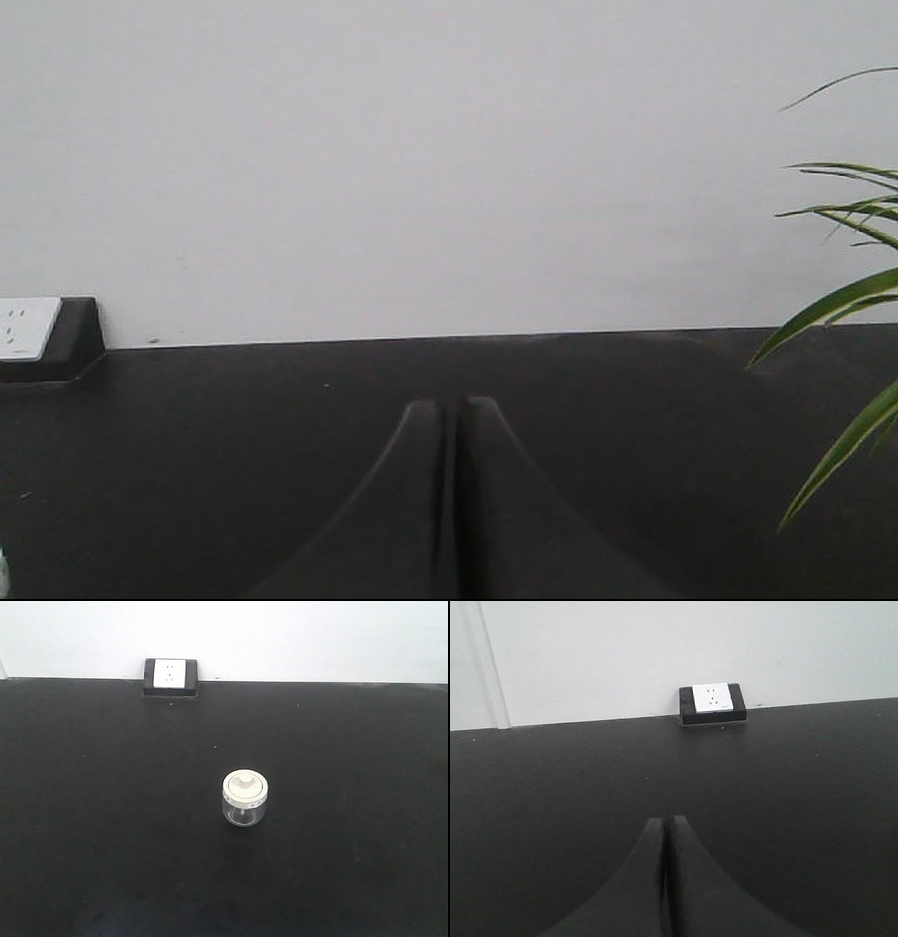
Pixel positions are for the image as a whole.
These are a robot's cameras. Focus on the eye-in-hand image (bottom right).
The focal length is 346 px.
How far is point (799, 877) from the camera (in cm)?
33.9
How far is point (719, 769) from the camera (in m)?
0.57
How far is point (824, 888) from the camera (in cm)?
32.3
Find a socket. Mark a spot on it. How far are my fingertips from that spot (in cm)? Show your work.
Where the fingertips would meet: at (666, 840), depth ≈ 12.0 cm
Socket: at (712, 704), depth ≈ 78.6 cm
Forward = object depth - fingertip depth = 78.6 - 12.0 = 66.6 cm
Right of the fingertips ≈ 10.6 cm
Down from the fingertips ≈ -14.3 cm
Total distance = sqrt(forward^2 + right^2 + down^2) = sqrt(66.6^2 + 10.6^2 + (-14.3)^2) = 68.9 cm
